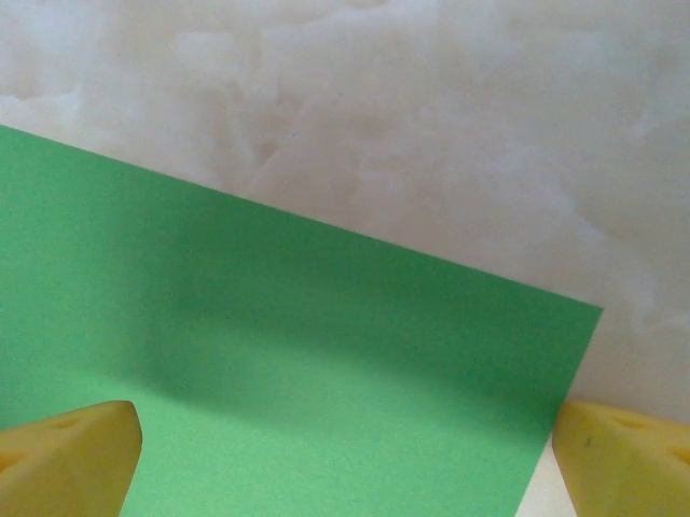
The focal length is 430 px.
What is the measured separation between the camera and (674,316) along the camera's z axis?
0.282 feet

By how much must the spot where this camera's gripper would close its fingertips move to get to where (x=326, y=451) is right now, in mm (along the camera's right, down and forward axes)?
(-5, 11, 10)

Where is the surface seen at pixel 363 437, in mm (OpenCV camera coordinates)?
(4, 42, 101)

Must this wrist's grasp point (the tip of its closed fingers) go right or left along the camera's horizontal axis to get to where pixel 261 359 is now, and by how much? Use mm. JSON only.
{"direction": "left", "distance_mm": 21}

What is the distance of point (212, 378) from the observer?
0.105m

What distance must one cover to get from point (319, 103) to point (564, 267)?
0.062m

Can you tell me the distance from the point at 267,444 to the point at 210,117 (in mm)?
79

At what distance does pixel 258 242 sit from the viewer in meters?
0.097

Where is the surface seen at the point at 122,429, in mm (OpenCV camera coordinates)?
(-46, 35, 88)

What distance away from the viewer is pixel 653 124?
8.1 centimetres

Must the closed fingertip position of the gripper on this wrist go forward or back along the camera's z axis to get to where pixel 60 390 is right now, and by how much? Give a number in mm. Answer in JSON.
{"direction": "forward", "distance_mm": 19}

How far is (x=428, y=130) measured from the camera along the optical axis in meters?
0.087

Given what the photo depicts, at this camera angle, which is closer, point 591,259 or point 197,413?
point 591,259

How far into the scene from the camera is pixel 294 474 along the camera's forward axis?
10.6 centimetres

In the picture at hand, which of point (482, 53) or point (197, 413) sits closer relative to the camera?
point (482, 53)

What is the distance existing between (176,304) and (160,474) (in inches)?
1.89

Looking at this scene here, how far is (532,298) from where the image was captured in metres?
0.090

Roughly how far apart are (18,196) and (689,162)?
150 millimetres

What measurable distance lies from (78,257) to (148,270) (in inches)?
0.76

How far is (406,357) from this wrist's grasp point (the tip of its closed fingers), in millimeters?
20

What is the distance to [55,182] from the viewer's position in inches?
4.03

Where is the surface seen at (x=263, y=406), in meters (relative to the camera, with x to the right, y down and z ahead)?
(-0.020, 0.035, 0.104)

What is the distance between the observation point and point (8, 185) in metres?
0.105

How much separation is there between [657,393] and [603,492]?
26mm
